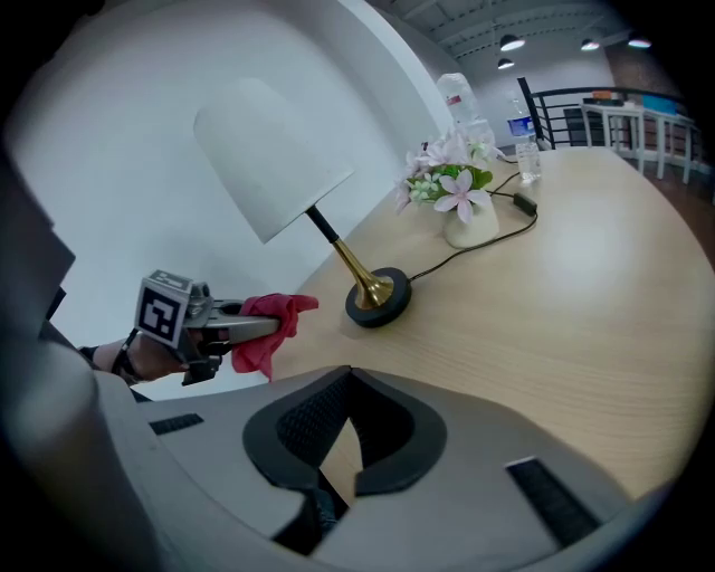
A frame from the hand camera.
How far off is pixel [249, 222] from whoever took this picture (mm)? Answer: It's about 168 millimetres away.
Answer this for the image: pixel [410, 230] closer to the camera than pixel [210, 311]? Answer yes or no. Answer: no
In this picture, how far from the camera is pixel [221, 380] (mm)? Answer: I'd say 448 millimetres.
Determine the additional camera distance of pixel [215, 216] over pixel [502, 227]. I need it in mm. Answer: It's 155 millimetres farther away.
